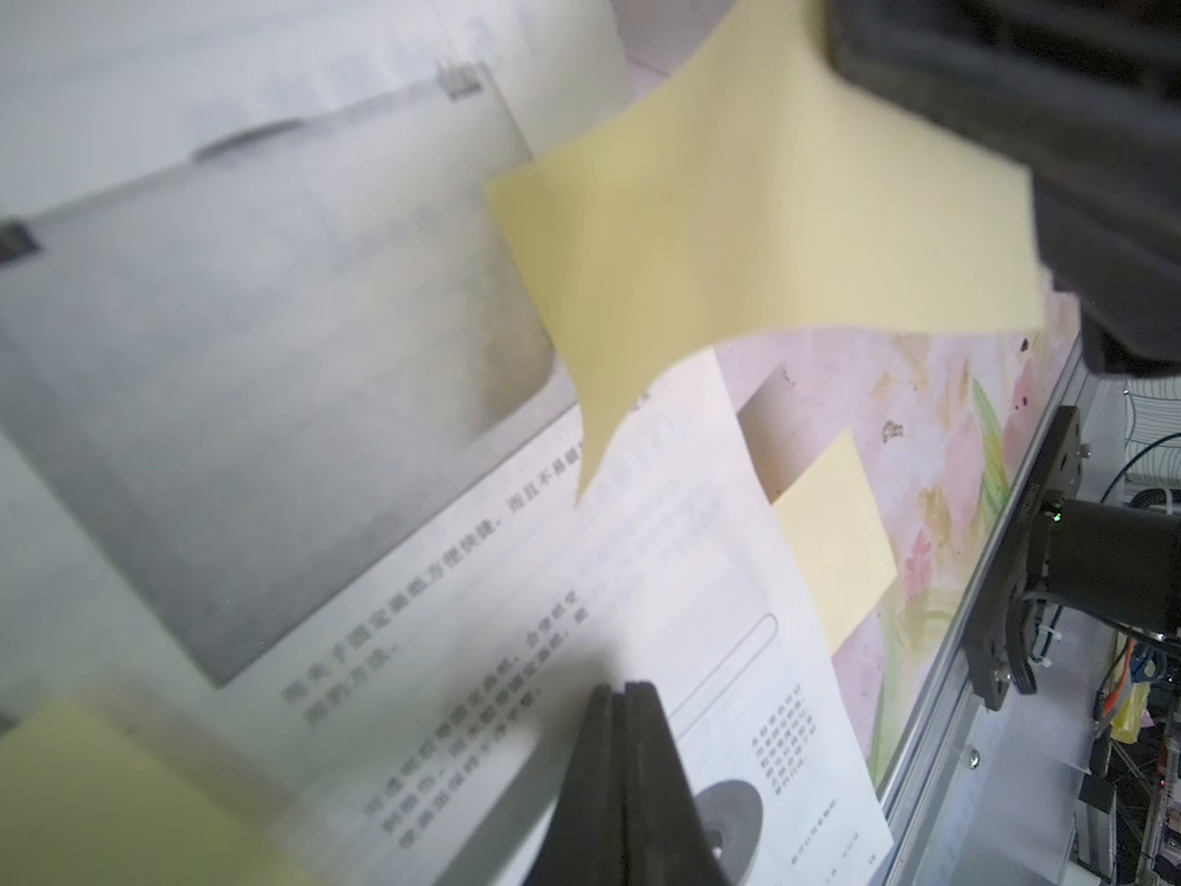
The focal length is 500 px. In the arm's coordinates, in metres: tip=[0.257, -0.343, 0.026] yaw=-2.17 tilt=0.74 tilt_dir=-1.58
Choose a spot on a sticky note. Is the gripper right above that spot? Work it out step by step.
Sticky note: pixel (826, 509)
Where the gripper would land: (603, 695)
Error right in the image: about 0.089 m
Error up in the image: about 0.022 m
Image right, in the arm's axes = (cos(yaw), sin(yaw)) = (cos(-2.17), sin(-2.17)) = (-0.564, -0.826)
Image up, in the arm's axes = (-sin(yaw), cos(yaw)) = (0.826, -0.564)
Move = error right * image right + error up * image up = 0.089 * (-0.564, -0.826) + 0.022 * (0.826, -0.564) = (-0.032, -0.086) m
New position = tip + move = (0.257, -0.343) + (-0.032, -0.086) = (0.225, -0.429) m
Length of the move = sqrt((-0.032)^2 + (-0.086)^2) = 0.092 m
Lined up (within 0.02 m)? 0.092 >= 0.02, so no
